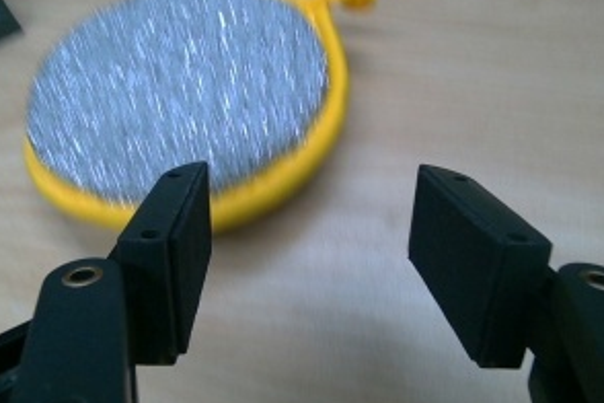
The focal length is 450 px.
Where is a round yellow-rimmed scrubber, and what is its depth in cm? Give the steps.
Location: (198, 75)
Opposite edges: (29, 108), (345, 104)
Size in the image = sqrt((345 - 29)**2 + (108 - 104)**2) = 316 px
Physical size ~ 10.8 cm
Depth = focal length * physical size / size in the image = 450 * 10.8 / 316 = 15.4 cm
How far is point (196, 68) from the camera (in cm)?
15.5
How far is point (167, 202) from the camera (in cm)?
8.3
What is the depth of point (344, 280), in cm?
14.3
